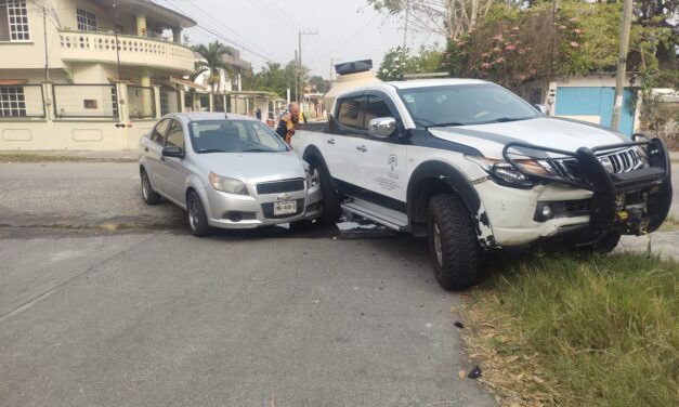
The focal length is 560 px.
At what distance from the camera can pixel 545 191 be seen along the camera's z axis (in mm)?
4254

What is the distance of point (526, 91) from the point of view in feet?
66.7

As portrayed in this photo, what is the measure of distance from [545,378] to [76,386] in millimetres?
2893

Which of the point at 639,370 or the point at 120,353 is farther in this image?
the point at 120,353

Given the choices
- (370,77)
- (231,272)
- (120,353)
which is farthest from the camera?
(370,77)

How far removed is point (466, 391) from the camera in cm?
338

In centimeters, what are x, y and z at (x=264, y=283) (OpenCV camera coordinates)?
(-73, 77, 545)

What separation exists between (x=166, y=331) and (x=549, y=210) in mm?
3075

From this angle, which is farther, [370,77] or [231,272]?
[370,77]

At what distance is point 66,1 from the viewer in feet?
79.4

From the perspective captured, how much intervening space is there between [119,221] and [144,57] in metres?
19.8

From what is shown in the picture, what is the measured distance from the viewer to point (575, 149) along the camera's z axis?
14.3 ft

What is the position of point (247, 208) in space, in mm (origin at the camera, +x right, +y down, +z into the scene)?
(-1128, 60, 6871)

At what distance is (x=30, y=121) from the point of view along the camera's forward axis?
2064 cm

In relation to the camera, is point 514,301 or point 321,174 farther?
point 321,174

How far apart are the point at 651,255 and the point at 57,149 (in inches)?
810

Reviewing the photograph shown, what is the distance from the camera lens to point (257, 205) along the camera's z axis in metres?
6.91

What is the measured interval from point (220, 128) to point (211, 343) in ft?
15.6

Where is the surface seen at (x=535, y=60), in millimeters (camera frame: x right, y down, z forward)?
(6351, -4649, 18172)

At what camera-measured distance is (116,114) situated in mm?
21094

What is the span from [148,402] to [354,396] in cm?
121

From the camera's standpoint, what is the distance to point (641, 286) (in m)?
4.03

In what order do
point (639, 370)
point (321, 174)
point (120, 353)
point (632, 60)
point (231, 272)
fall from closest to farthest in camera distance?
point (639, 370) < point (120, 353) < point (231, 272) < point (321, 174) < point (632, 60)
